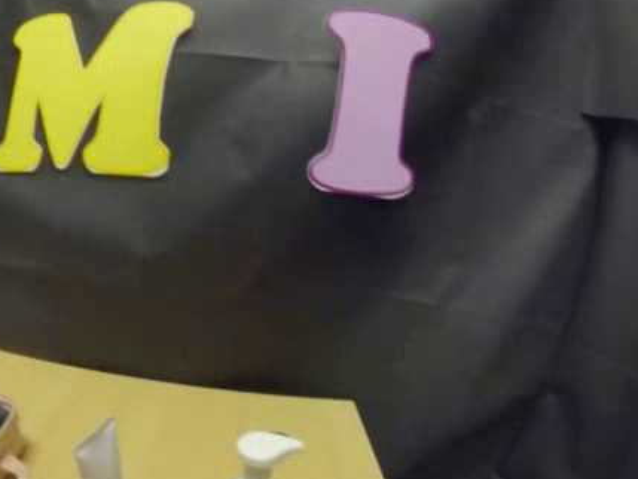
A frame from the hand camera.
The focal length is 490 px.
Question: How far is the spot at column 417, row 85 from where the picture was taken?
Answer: 766 mm

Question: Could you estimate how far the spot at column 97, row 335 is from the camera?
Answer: 789 mm

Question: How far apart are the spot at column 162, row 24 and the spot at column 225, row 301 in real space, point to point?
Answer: 550 mm

